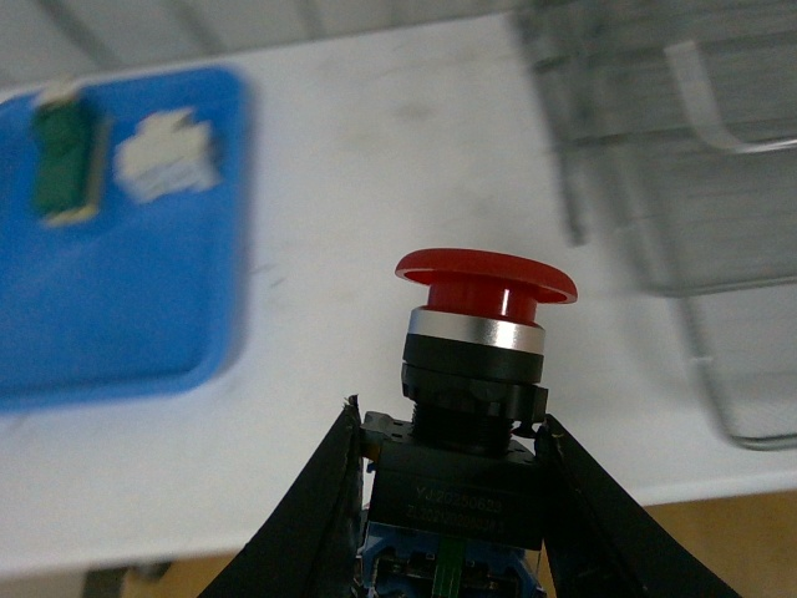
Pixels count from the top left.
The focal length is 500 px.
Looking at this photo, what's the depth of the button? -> In camera coordinates, the button has a depth of 87 millimeters.
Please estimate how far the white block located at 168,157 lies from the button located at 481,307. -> Going straight from the white block located at 168,157 to the button covers 406 millimeters.
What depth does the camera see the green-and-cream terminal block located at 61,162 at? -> The green-and-cream terminal block located at 61,162 sits 440 millimeters from the camera.
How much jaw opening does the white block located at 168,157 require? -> The span of the white block located at 168,157 from edge to edge is 79 millimeters.
